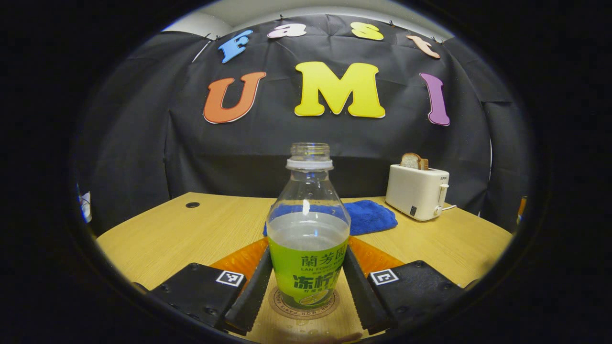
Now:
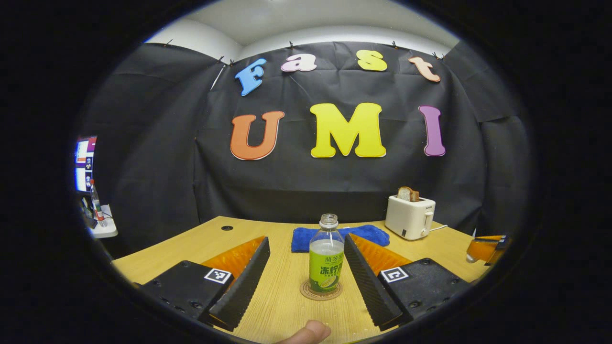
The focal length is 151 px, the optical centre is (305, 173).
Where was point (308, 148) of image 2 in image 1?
[291, 106]
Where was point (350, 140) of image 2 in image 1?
[342, 98]
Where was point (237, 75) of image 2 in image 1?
[220, 47]
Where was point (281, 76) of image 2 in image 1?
[266, 42]
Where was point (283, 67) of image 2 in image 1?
[269, 34]
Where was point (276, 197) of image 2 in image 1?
[252, 165]
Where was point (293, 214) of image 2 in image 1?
[273, 186]
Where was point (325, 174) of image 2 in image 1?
[311, 135]
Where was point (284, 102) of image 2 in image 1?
[267, 64]
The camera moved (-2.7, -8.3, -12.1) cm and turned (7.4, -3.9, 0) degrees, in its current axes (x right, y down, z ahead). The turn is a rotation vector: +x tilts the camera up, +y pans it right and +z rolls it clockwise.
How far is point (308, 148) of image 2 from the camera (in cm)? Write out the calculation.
In image 1: (291, 106)
Lens distortion: too large to triangulate
Estimated depth ≈ 64.4 cm
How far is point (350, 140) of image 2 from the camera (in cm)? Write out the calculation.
In image 1: (342, 98)
Lens distortion: too large to triangulate
Estimated depth ≈ 62.1 cm
